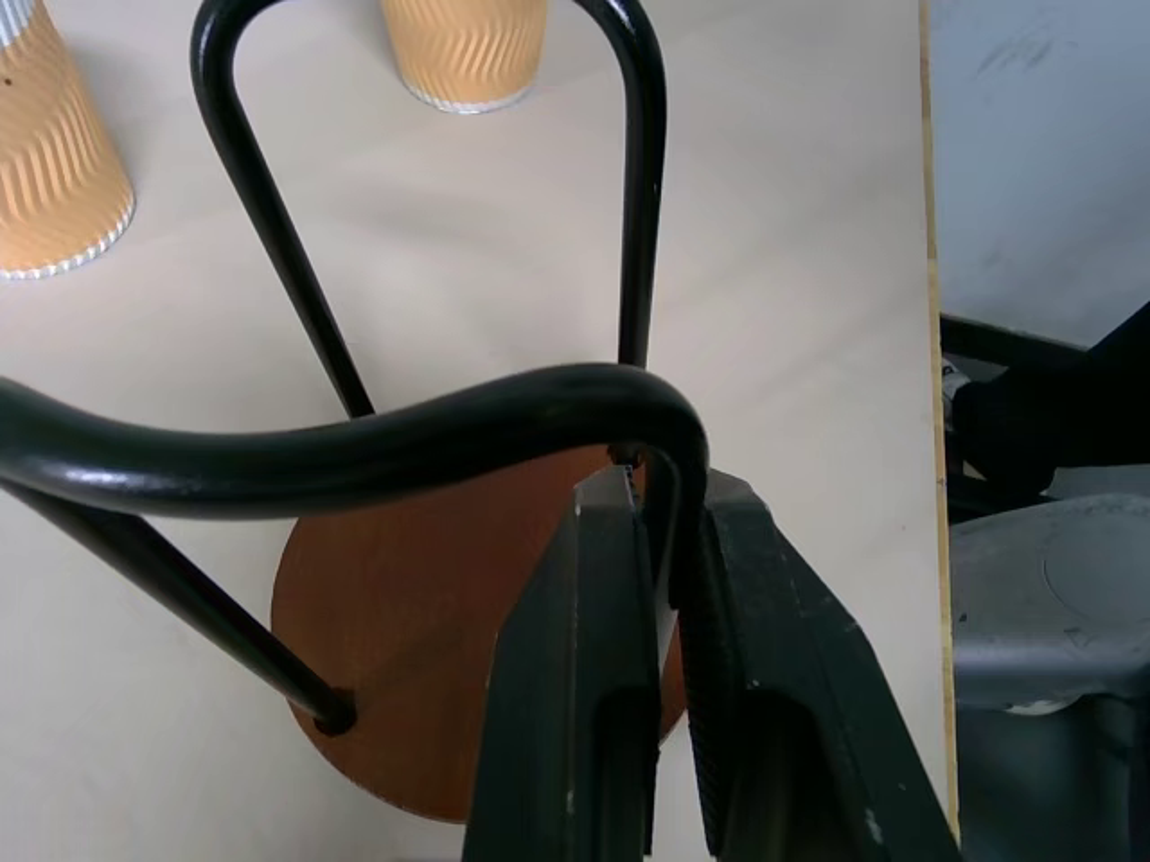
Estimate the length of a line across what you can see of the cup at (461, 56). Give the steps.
Real size ~ 5.2 cm
Endpoints: (396, 56), (539, 56)
Size in pixels = 539 - 396 = 143 px
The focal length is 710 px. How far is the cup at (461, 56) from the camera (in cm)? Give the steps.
Distance from the camera = focal length * real size / size in pixels = 710 * 5.2 / 143 = 25.8 cm
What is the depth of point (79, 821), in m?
0.15
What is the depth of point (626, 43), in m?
0.09
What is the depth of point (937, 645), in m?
0.19
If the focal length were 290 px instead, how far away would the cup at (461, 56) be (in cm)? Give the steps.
Distance from the camera = focal length * real size / size in pixels = 290 * 5.2 / 143 = 10.5 cm
